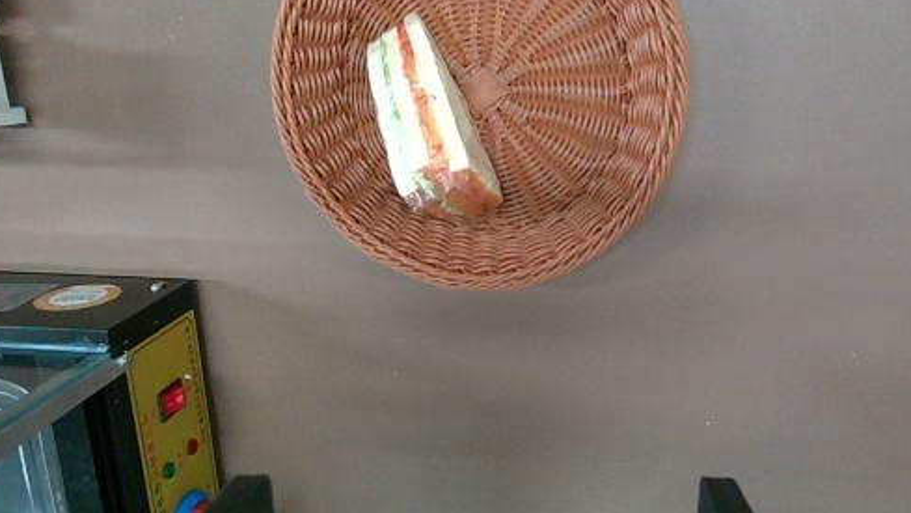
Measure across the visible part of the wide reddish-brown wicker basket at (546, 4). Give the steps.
Real size ≈ 29.2 cm
Opposite edges: (272, 75), (686, 75)
Apparent size = 686 - 272 = 414 px
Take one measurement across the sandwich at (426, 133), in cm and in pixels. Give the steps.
Real size ≈ 14.2 cm
Opposite edges: (384, 32), (460, 215)
Apparent size = √((460 - 384)² + (215 - 32)²) = 198 px
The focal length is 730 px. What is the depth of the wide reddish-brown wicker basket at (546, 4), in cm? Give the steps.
Depth = focal length × real size / apparent size = 730 × 29.2 / 414 = 51.5 cm
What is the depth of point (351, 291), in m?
0.618
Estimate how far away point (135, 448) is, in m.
0.546
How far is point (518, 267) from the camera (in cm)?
54.8
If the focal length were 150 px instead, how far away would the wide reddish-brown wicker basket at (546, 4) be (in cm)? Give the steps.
Depth = focal length × real size / apparent size = 150 × 29.2 / 414 = 10.6 cm
